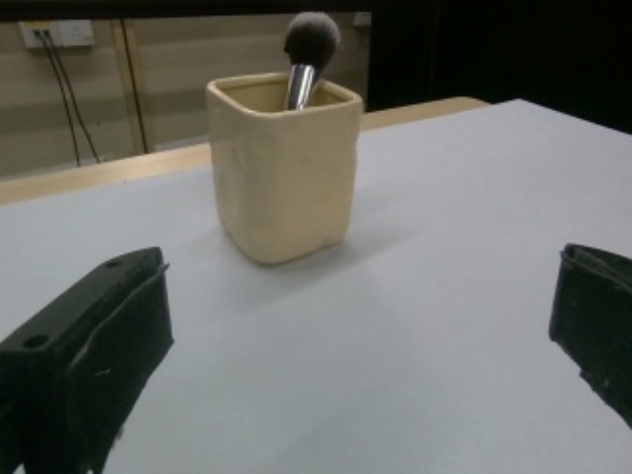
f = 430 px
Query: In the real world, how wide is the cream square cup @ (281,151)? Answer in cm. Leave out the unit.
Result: 9.4
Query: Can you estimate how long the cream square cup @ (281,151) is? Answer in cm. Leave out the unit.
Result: 13.2
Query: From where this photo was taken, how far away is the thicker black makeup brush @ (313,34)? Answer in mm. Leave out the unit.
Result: 281
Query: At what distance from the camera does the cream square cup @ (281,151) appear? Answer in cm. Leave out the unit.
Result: 24.4
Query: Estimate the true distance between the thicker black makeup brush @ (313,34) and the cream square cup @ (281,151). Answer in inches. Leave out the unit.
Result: 3.7
